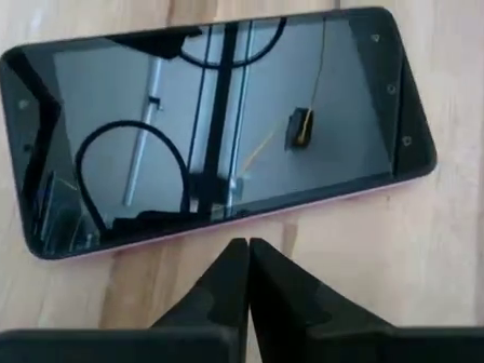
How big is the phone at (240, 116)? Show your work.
Physical span ≈ 15.3 cm
Edges: (11, 157), (415, 86)
Apparent span = √((415 − 11)² + (157 − 86)²) = 410 px
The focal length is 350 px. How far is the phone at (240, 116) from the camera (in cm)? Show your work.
Depth = focal length × physical span ÷ apparent span = 350 × 15.3 ÷ 410 = 13.1 cm
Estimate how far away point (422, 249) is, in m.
0.136
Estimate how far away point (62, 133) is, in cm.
11.7
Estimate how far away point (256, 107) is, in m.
0.128
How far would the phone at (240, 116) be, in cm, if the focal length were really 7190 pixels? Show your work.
Depth = focal length × physical span ÷ apparent span = 7190 × 15.3 ÷ 410 = 268.3 cm
